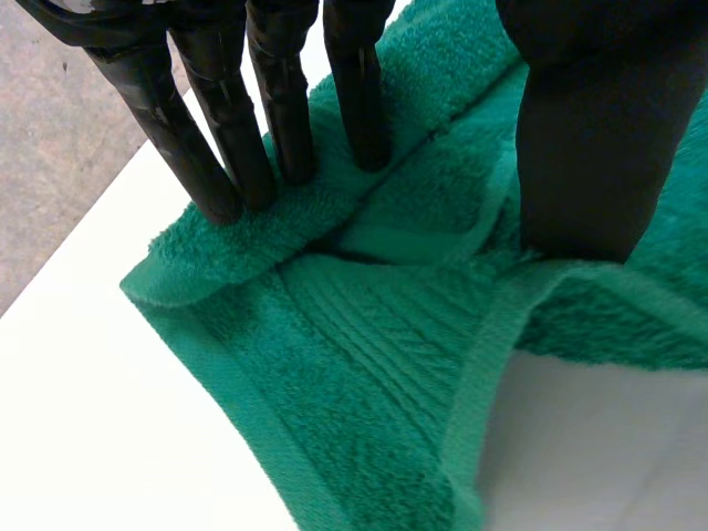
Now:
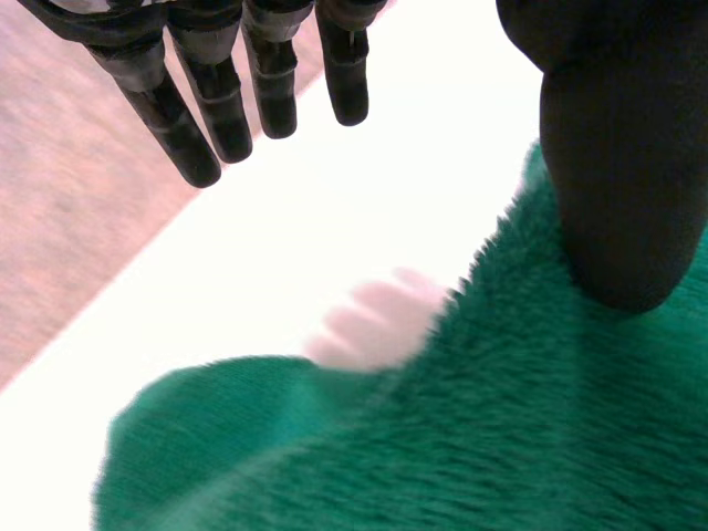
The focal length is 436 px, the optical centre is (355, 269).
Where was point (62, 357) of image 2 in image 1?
[90, 234]
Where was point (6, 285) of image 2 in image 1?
[18, 159]
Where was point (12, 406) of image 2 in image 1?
[47, 285]
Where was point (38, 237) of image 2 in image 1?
[44, 102]
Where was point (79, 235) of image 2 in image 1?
[89, 101]
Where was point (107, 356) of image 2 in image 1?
[140, 220]
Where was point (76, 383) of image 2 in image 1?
[110, 250]
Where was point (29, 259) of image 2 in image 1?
[38, 129]
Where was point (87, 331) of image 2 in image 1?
[113, 205]
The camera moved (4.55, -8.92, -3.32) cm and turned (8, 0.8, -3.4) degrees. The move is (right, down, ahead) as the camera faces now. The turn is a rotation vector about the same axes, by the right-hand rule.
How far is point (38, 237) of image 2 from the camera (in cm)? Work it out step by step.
Same point in image 1: (44, 102)
Lens distortion: small
Without the rotation = (44, 102) rotated by (-8, -0.8, 3.4) degrees = (57, 150)
Shift in y = 150 - 237 = -87 px
Pixels from centre = 150 - 269 = -119 px
Depth = (focal length * move down - pixels from centre * move ahead) / shift = (436 * (-8.92) - (-119) * (-3.32)) / (-87) = (-3889.12 - 395.08) / (-87) = -4284.2 / (-87) = 49.2 cm
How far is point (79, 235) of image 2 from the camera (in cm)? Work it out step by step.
Same point in image 1: (89, 101)
Lens distortion: small
Without the rotation = (89, 101) rotated by (-8, -0.8, 3.4) degrees = (101, 152)
Shift in y = 152 - 235 = -83 px
Pixels from centre = 152 - 269 = -117 px
Depth = (focal length * move down - pixels from centre * move ahead) / shift = (436 * (-8.92) - (-117) * (-3.32)) / (-83) = (-3889.12 - 388.44) / (-83) = -4277.56 / (-83) = 51.5 cm
